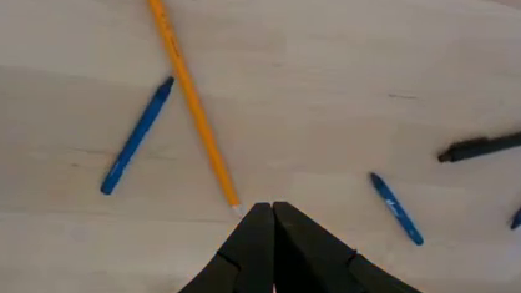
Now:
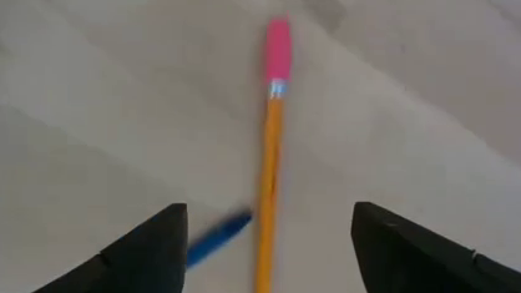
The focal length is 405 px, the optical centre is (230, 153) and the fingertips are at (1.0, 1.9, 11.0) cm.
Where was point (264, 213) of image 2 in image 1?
[180, 72]
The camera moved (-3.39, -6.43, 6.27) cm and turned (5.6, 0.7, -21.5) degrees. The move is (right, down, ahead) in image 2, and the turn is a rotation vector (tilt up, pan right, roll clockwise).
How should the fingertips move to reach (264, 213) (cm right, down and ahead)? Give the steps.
Same point in image 1: (180, 72)
Lens distortion: small
Corrected for the turn = (180, 72) rotated by (-5.6, -0.7, 21.5) degrees = (201, 98)
Parallax in y = 98 − 213 = -115 px
Pixels from centre = 98 − 153 = -55 px
Depth = (focal length × move down − pixels from centre × move ahead) ÷ parallax = (405 × (-6.43) − (-55) × 6.27) ÷ (-115) = (-2604.15 − (-344.85)) ÷ (-115) = -2259.3 ÷ (-115) = 19.6 cm
Right of the camera = (x − centre x) × depth ÷ focal length = (264 − 230) × 19.6 ÷ 405 = 1.6 cm
Down from the camera = (y − centre y) × depth ÷ focal length = (213 − 153) × 19.6 ÷ 405 = 2.9 cm
Offset = (right, down, depth) − fingertips = (1.6, 2.9, 19.6) − (1.0, 1.9, 11.0) = (0.6, 1.0, 8.6) cm
Would the fingertips close on that exact spot? no
